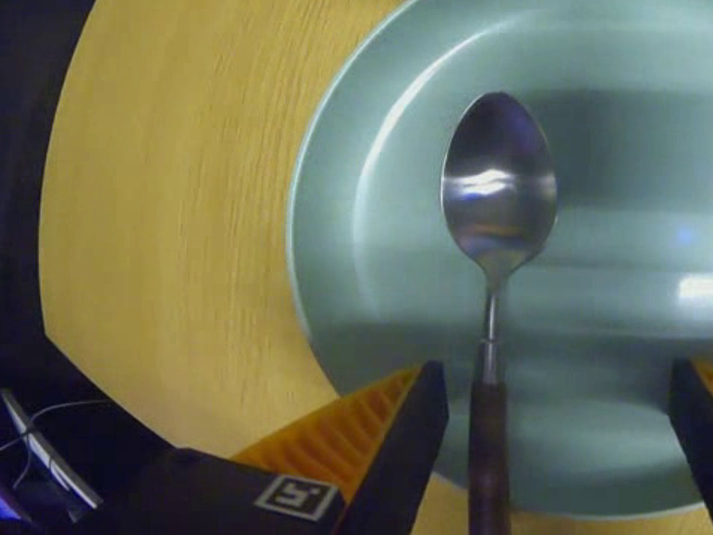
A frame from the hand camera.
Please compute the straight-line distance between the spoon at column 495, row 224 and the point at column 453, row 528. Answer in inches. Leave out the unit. 6
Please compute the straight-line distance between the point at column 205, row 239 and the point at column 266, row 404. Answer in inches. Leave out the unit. 4
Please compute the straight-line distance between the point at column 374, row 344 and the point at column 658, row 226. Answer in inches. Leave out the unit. 4
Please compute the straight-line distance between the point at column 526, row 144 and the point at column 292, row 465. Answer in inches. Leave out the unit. 5
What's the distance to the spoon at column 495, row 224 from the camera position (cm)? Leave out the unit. 15
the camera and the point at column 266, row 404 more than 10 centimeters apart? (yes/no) yes
